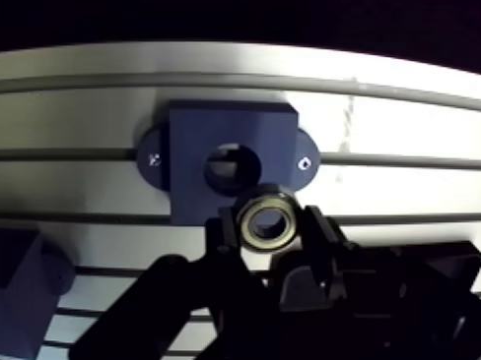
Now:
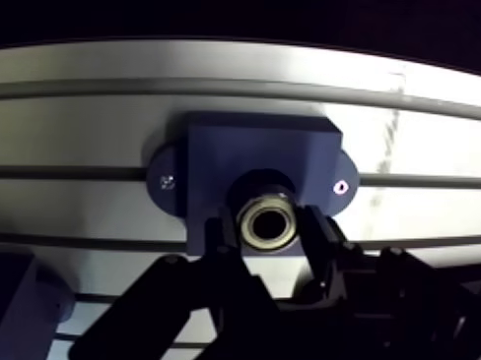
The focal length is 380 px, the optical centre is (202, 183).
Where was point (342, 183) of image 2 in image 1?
[305, 160]
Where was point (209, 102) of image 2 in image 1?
[187, 93]
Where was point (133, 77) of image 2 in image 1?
[124, 72]
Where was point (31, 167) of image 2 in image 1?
[38, 151]
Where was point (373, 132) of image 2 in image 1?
[332, 115]
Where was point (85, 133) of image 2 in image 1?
[84, 120]
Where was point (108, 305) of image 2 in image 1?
[105, 277]
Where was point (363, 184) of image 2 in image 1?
[324, 162]
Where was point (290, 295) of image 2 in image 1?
[267, 267]
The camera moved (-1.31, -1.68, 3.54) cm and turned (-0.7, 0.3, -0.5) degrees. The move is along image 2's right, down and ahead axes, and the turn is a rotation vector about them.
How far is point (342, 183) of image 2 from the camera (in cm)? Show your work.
In image 1: (305, 160)
Lens distortion: too large to triangulate
Depth by eye ≈ 20.3 cm
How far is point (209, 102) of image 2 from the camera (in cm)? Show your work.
In image 1: (187, 93)
Lens distortion: small
Without the rotation = (187, 93) rotated by (0.7, -0.3, 0.5) degrees = (186, 88)
Parallax in x = 186 - 209 = -23 px
Pixels from centre = 186 - 202 = -16 px
Depth = (focal length * move right - pixels from centre * move ahead) / parallax = (380 * (-1.31) - (-16) * 3.54) / (-23) = (-497.8 - (-56.64)) / (-23) = -441.16 / (-23) = 19.2 cm
